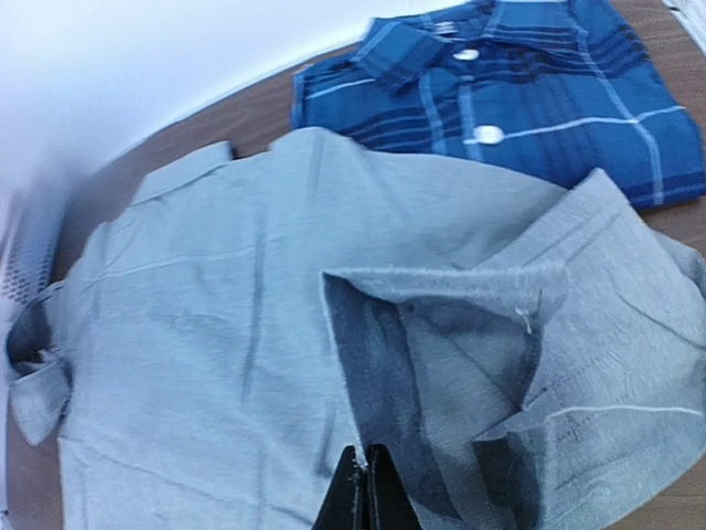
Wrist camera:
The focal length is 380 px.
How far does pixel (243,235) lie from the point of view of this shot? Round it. Around 0.30 m.
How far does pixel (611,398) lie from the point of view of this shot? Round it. Around 0.12 m.
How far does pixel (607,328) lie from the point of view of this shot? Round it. Around 0.13 m.
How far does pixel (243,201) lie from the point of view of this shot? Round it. Around 0.32 m.
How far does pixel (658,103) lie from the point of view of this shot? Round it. Around 0.16 m.
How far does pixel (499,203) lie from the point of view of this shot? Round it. Around 0.19 m.
